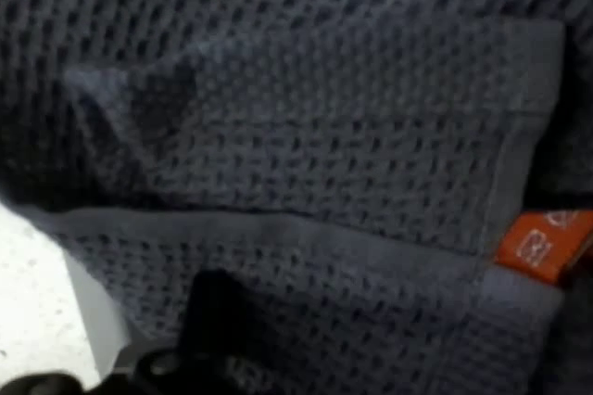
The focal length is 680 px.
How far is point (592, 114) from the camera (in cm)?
13.4
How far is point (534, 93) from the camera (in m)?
0.125
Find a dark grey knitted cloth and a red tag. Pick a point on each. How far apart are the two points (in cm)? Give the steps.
Dark grey knitted cloth: at (261, 83), depth ≈ 13.0 cm
Red tag: at (554, 236), depth ≈ 13.1 cm
Offset across the image ≈ 6.4 cm
Depth offset = 13.1 − 13.0 = 0.1 cm
Straight-line distance = √(offset across the image² + depth offset²) = √(6.4² + 0.1²) = 6.4 cm
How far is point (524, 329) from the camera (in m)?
0.132
